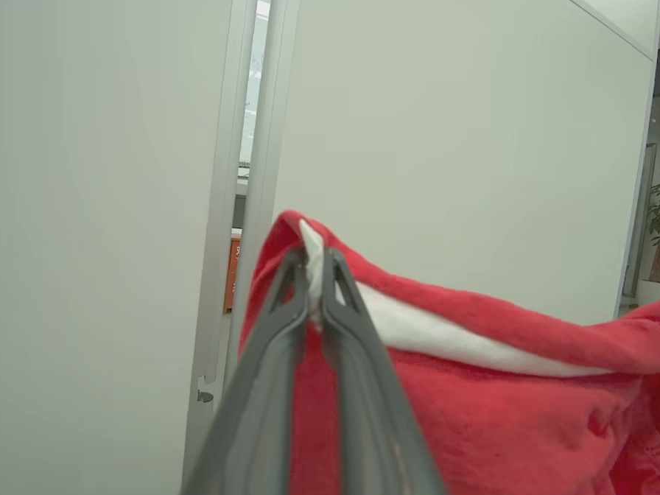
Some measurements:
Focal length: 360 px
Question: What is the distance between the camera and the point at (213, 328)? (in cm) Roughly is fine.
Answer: 46 centimetres.

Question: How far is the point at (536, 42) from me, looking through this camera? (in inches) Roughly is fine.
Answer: 27 inches.

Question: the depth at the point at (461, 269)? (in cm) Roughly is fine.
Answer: 66 centimetres.

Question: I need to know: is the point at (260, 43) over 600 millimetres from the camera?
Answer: No.

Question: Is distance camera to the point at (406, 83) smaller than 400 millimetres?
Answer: No.

